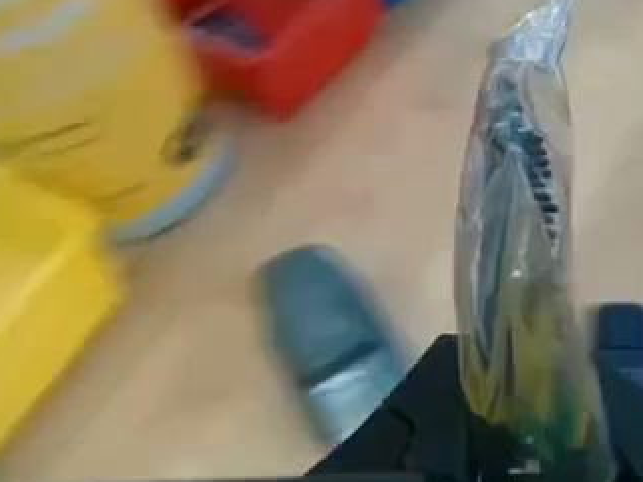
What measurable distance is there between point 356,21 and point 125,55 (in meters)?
0.14

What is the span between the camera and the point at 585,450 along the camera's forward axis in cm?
6.4

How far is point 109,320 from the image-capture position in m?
0.32

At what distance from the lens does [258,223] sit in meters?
0.33

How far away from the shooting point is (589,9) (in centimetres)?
36.5

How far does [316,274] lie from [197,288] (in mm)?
85

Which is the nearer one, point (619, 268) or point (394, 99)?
point (619, 268)

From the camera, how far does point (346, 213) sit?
1.062 feet

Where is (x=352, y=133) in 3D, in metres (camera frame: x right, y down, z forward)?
(0.018, -0.058, 0.355)

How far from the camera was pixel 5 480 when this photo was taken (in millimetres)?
290

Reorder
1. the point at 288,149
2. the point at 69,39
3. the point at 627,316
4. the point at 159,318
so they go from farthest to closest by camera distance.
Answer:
the point at 288,149 → the point at 159,318 → the point at 69,39 → the point at 627,316

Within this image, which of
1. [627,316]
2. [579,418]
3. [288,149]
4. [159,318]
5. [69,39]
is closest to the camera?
[579,418]

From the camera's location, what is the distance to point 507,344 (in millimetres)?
67

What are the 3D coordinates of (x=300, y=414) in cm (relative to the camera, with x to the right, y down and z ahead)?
(-0.7, 7.0, 26.9)

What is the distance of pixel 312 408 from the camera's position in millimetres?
239

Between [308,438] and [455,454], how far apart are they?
20.8 centimetres

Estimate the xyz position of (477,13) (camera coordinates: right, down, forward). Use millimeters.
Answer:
(95, -140, 387)

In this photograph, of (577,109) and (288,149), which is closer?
(577,109)

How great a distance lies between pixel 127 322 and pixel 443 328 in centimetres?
14.6

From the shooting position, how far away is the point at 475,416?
7.1cm

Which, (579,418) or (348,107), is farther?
(348,107)

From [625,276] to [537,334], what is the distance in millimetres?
225

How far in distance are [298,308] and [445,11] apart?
239 millimetres
